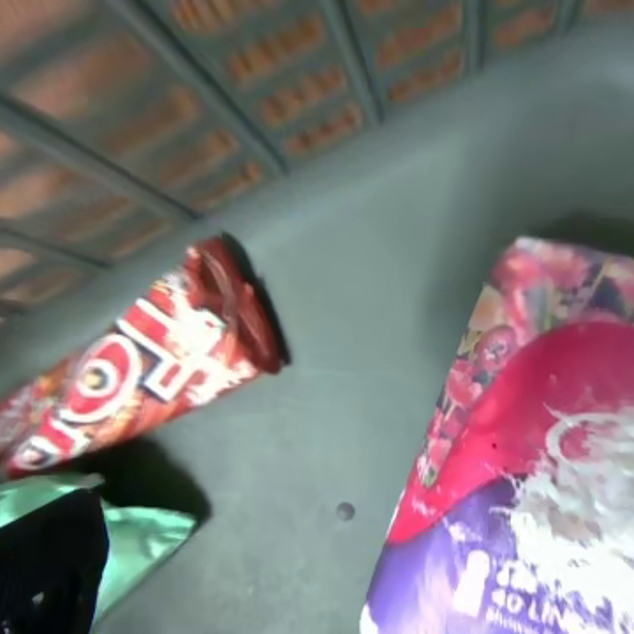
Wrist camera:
**Question:** To reach the red snack bag at column 187, row 346 from the image centre, should the gripper move towards or away from the image's right edge?
**Answer:** away from

**Question:** Which half of the photo, right or left, would you crop off to get rid of the green packet at column 148, row 530?
**Answer:** left

